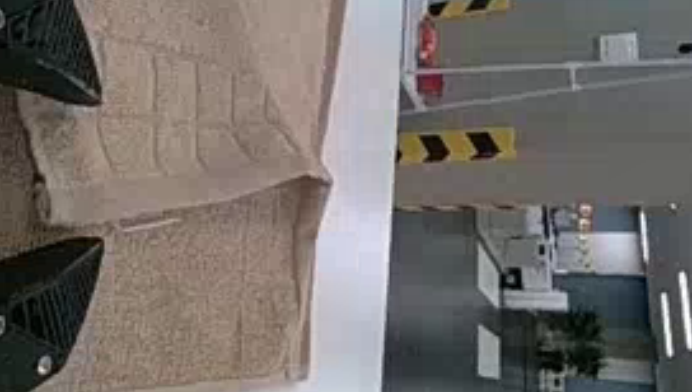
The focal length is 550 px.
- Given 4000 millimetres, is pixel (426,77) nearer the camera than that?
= yes
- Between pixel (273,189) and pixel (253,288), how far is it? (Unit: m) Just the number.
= 0.065
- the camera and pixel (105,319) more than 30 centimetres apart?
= no
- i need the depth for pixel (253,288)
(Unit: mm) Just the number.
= 336
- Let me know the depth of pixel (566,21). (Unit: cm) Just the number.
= 217.1
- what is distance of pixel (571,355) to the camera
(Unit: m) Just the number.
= 13.850
